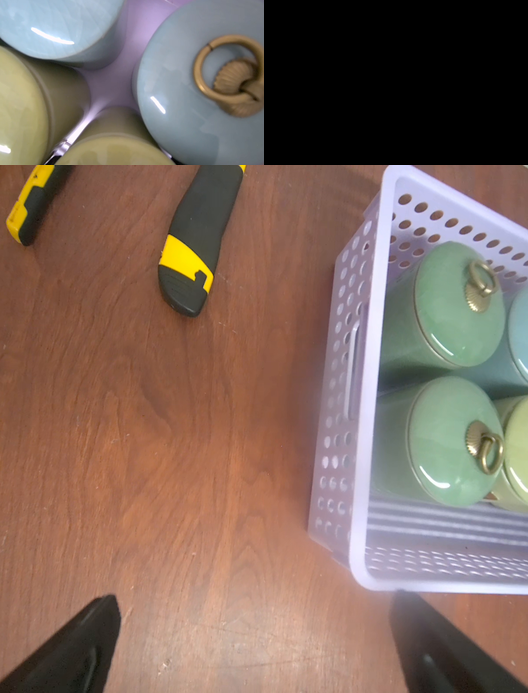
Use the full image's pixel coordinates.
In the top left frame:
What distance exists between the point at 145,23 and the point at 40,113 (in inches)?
4.91

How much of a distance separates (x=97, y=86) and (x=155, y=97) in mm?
94

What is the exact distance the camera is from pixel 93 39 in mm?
57

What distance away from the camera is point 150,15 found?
0.140 m

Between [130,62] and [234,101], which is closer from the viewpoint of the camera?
[234,101]

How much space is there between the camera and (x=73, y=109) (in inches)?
3.66

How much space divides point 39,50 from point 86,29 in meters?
0.024

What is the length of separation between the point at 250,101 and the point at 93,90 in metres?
0.123

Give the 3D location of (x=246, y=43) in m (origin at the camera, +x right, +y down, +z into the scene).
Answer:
(0.040, -0.013, 0.051)

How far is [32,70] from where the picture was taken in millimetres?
60

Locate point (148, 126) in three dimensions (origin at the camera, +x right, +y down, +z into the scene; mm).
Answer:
(7, 20, 62)

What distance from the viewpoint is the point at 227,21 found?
0.056 meters

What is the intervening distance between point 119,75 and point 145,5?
7.3 centimetres

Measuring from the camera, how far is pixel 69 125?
88 mm

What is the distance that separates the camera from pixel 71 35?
0.055 meters

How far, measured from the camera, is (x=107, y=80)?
0.457 feet

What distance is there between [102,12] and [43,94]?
48 millimetres

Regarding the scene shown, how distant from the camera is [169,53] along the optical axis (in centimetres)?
5.7

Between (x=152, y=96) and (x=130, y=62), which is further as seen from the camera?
(x=130, y=62)

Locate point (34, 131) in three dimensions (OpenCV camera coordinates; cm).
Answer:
(-4.6, 2.2, 5.4)

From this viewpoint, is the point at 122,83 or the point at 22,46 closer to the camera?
the point at 22,46
